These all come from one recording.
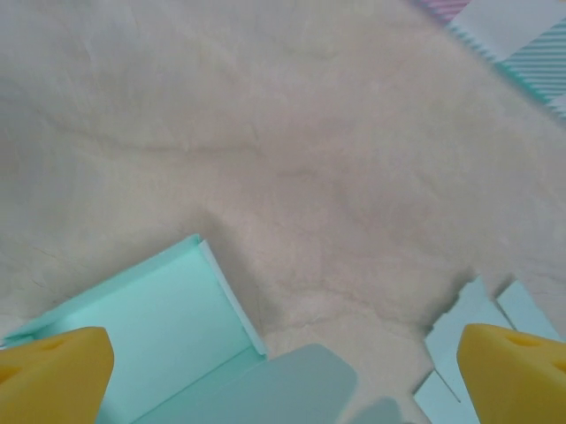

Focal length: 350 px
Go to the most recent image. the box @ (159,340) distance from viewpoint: 28.2 centimeters.
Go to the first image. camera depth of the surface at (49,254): 27.3 centimeters.
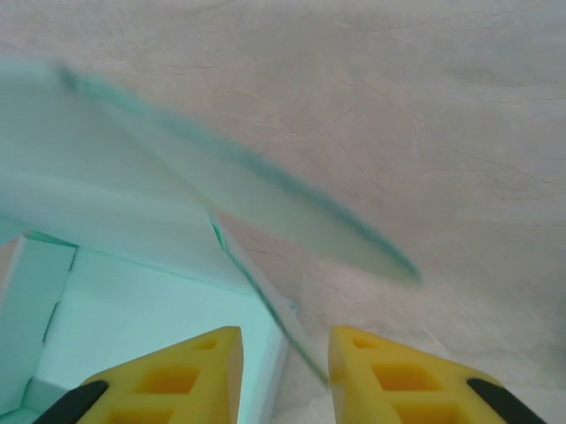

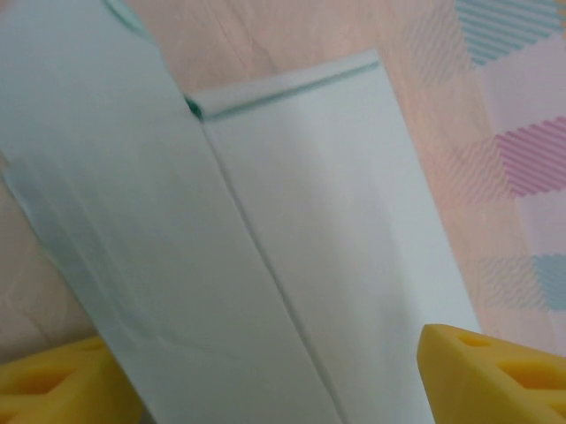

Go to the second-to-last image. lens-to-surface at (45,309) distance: 22.2 centimeters.
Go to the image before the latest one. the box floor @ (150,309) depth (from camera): 21.1 centimeters.
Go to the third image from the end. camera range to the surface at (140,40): 32.3 centimeters.
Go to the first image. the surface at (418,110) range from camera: 39.2 centimeters.
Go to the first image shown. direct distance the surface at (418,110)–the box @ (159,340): 35.5 centimeters.
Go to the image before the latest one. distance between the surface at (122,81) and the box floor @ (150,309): 17.4 centimeters.
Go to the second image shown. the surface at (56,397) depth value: 21.0 centimeters.
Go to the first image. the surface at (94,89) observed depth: 30.4 centimeters.
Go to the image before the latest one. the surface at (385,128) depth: 20.5 centimeters.
